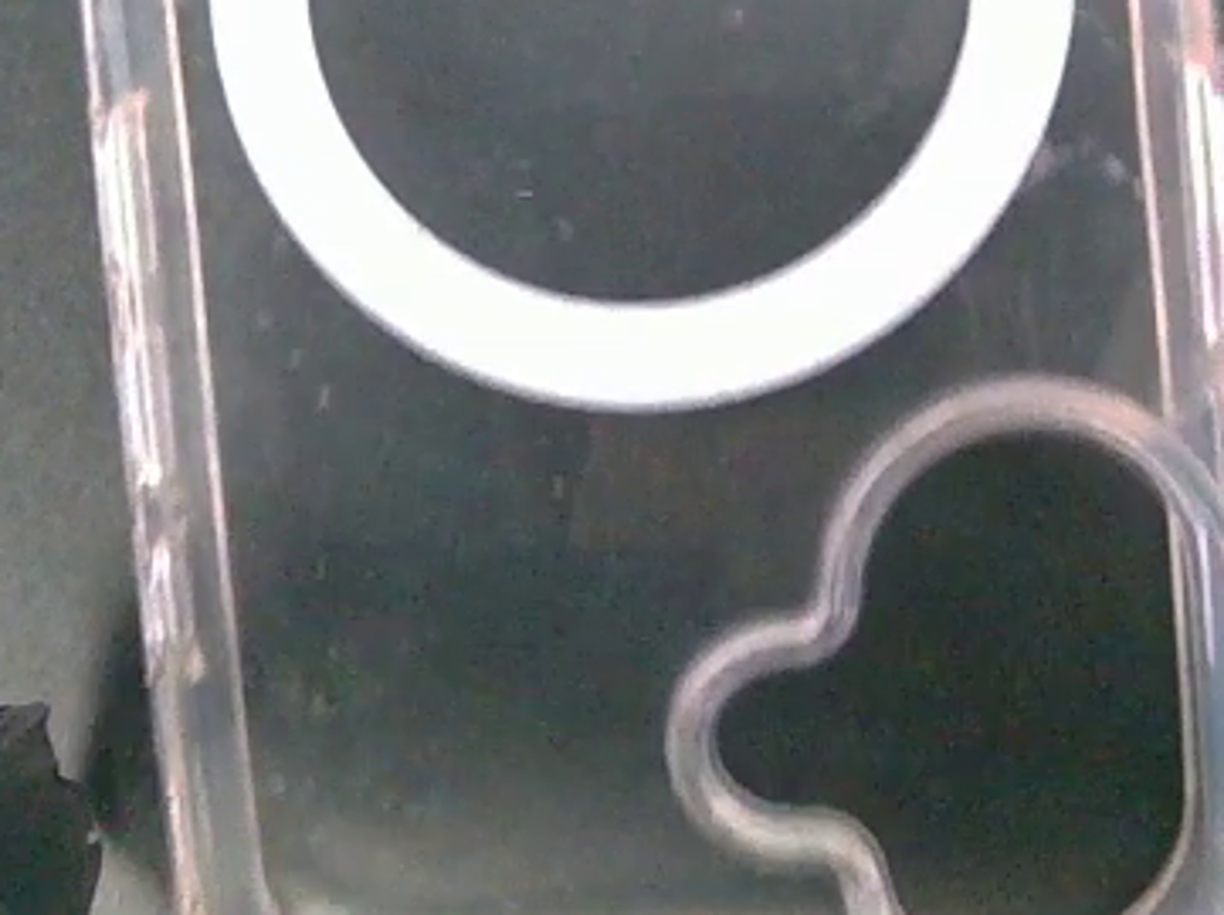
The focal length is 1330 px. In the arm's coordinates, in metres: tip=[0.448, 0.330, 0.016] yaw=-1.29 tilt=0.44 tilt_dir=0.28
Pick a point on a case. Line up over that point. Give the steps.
Case: pixel (662, 157)
Where the gripper would land: (706, 774)
Offset right in the image ≈ -0.003 m
Offset up in the image ≈ 0.044 m
Image right, in the arm's axes = (cos(yaw), sin(yaw)) = (cos(-1.29), sin(-1.29)) = (0.277, -0.961)
Image up, in the arm's axes = (-sin(yaw), cos(yaw)) = (0.961, 0.277)
Move = offset right × image right + offset up × image up = -0.003 × (0.277, -0.961) + 0.044 × (0.961, 0.277) = (0.041, 0.015) m
New position = tip + move = (0.448, 0.330) + (0.041, 0.015) = (0.489, 0.345) m
Distance to move = √(0.041² + 0.015²) = 0.044 m
Lined up already (within 0.02 m)? 0.044 ≥ 0.02, so no
